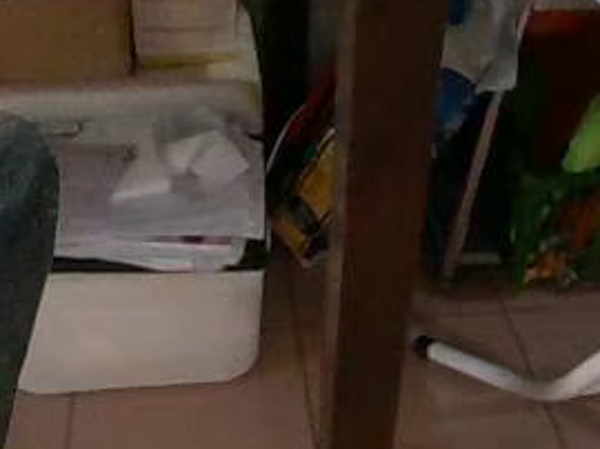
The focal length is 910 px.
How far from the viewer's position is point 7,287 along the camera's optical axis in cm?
8.3

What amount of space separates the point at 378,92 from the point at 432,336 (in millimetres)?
584

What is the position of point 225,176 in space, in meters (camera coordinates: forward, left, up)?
(0.949, 0.079, 0.051)

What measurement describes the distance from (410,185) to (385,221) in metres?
0.037

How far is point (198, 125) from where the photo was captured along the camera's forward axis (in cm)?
101.7

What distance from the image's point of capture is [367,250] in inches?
27.91

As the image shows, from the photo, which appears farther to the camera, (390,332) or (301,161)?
(301,161)

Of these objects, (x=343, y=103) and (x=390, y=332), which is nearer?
(x=343, y=103)

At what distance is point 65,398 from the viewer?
1.058 meters

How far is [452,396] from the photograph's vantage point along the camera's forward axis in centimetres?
106.7

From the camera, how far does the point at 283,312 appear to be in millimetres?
1164

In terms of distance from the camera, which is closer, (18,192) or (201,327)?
(18,192)

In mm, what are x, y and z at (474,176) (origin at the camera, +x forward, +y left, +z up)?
(1061, -204, 57)

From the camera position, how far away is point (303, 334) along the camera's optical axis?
1140mm

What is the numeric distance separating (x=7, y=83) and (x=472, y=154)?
0.549 meters

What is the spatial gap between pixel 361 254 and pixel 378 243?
1.7 cm

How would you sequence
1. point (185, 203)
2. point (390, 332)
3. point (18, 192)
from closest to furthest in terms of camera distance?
point (18, 192) → point (390, 332) → point (185, 203)

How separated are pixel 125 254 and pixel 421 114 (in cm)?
40.7

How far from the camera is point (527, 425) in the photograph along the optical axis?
1.040 metres

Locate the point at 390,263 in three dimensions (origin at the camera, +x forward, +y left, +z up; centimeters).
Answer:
(72.3, -7.0, -2.9)

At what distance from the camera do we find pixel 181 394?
1.067 meters

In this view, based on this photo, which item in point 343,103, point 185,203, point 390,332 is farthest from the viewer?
point 185,203

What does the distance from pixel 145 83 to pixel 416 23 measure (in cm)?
54.1
